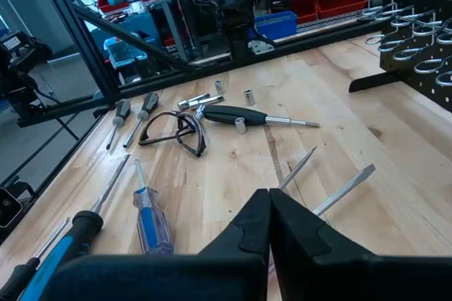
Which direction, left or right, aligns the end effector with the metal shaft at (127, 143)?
left
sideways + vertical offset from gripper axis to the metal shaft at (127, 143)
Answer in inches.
left 8.6 inches, then down 3.9 inches
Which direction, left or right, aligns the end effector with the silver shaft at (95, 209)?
left
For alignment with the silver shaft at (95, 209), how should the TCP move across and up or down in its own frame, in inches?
left 7.5 inches, then down 4.9 inches
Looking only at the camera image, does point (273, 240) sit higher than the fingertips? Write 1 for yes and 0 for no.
0
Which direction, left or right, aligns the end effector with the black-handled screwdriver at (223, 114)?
left
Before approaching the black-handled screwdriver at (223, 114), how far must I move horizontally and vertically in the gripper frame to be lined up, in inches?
left 1.7 inches, then down 1.7 inches
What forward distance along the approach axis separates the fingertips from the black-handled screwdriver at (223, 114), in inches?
13.5 inches
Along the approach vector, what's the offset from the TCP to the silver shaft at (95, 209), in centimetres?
18.4 centimetres
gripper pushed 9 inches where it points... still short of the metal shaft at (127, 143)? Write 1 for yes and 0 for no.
1
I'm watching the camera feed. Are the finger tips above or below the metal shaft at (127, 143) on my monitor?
below
